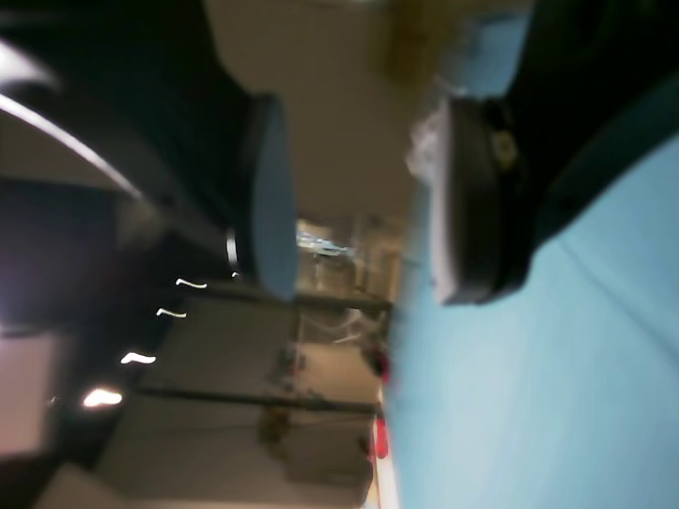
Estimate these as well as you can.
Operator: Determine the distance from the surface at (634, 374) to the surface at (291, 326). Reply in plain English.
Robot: The 3D distance between the surface at (634, 374) and the surface at (291, 326) comes to 387.7 cm.
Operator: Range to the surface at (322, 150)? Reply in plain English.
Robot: In camera coordinates, the surface at (322, 150) has a depth of 248.1 cm.
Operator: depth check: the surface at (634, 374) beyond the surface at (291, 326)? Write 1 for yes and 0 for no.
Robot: 0
